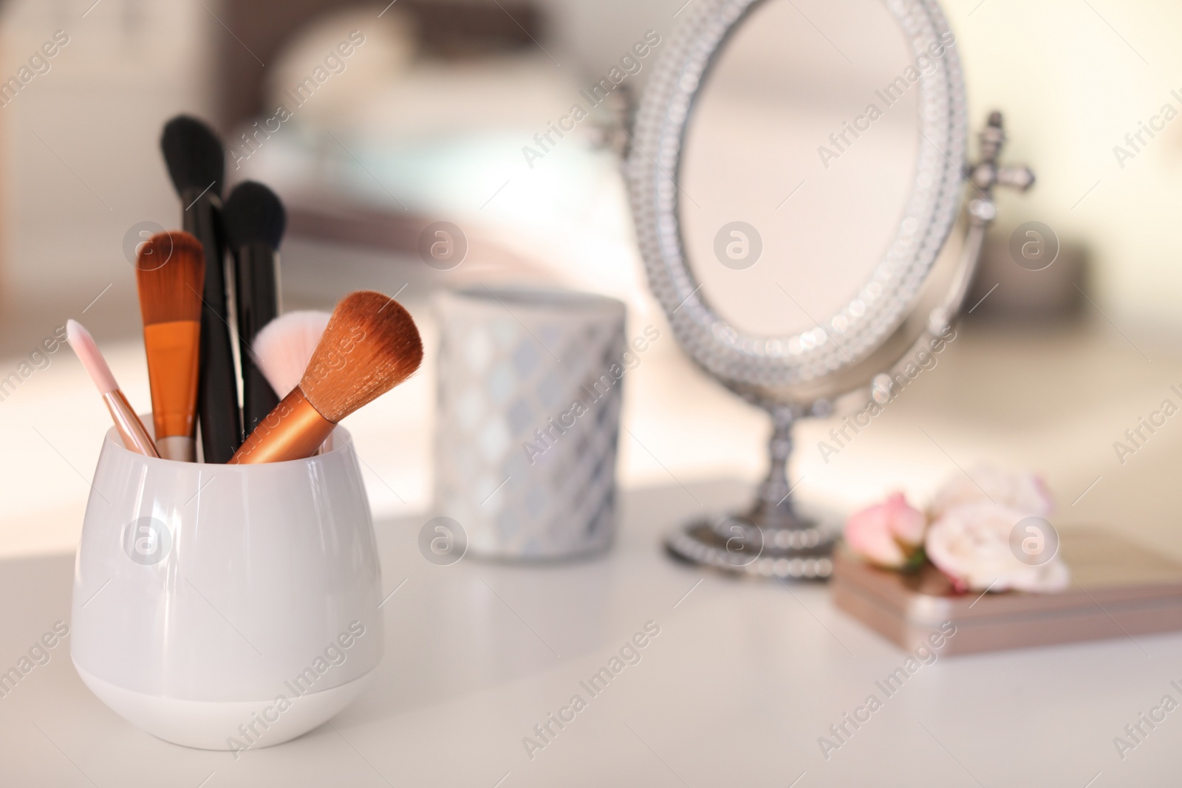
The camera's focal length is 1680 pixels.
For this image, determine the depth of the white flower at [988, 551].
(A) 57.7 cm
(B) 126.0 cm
A
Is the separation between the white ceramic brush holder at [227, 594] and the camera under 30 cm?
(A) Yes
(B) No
B
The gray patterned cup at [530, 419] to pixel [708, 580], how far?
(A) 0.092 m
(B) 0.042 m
A
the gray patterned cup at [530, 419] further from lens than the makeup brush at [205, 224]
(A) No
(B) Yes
B
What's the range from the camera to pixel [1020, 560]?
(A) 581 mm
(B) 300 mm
A
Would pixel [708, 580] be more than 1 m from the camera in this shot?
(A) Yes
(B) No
B
